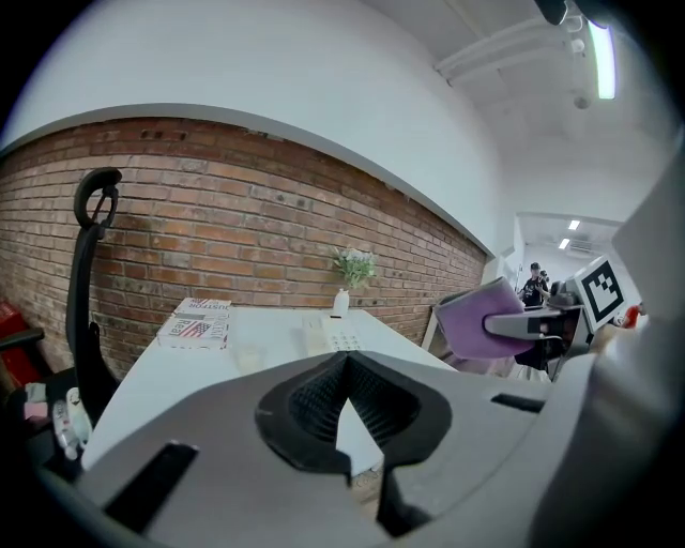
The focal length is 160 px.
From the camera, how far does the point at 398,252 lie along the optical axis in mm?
940

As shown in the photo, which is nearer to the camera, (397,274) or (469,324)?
(469,324)

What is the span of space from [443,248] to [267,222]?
50.28 inches

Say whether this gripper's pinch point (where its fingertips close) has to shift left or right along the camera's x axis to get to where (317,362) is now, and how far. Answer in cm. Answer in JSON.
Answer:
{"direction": "left", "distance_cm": 2.4}

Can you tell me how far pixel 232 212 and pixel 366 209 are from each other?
23.47 inches

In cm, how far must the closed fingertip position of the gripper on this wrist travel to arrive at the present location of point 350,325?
39.6

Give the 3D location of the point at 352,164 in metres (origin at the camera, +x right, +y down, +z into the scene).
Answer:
(0.039, -0.483, 0.637)

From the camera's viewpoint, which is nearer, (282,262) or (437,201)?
(282,262)

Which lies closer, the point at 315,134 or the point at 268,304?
the point at 315,134

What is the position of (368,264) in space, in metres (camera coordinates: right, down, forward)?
(0.105, -0.035, 0.675)

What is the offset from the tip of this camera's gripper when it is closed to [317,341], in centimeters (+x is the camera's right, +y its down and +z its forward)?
(-7.5, 12.2, 28.0)

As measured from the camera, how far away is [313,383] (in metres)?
0.066

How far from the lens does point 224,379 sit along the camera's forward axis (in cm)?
24.1

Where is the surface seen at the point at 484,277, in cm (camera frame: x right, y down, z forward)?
(202.2, 6.7, 190.2)

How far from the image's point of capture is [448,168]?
2.820ft

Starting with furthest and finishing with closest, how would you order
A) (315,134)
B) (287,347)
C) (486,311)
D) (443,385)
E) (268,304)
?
(268,304) → (315,134) → (287,347) → (486,311) → (443,385)

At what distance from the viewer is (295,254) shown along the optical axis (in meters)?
0.651

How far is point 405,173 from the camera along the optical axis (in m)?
0.679

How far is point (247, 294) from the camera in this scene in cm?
58.3

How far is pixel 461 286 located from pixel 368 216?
143.3 centimetres

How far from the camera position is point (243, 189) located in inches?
19.98

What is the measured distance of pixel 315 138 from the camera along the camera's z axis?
486mm

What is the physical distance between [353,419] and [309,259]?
57.9 centimetres

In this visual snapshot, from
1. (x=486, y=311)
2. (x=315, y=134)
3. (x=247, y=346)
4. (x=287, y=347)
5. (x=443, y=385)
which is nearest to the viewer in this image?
(x=443, y=385)

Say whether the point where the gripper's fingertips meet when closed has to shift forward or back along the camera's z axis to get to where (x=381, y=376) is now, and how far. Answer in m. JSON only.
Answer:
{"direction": "back", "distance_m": 0.040}

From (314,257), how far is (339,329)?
349mm

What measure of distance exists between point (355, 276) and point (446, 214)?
0.813 metres
